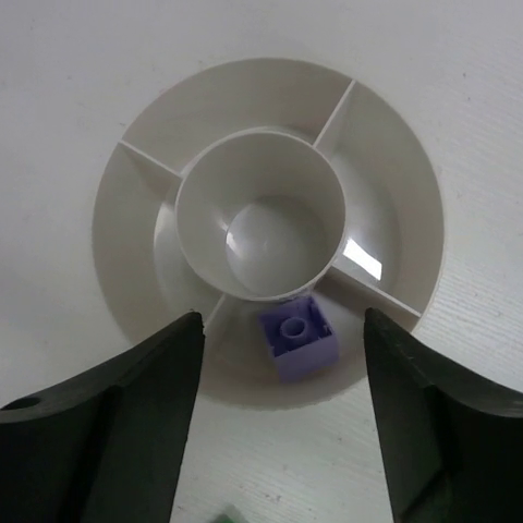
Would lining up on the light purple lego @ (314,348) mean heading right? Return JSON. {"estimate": true}
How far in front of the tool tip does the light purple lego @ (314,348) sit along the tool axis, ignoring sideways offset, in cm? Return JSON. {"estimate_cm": 1.5}
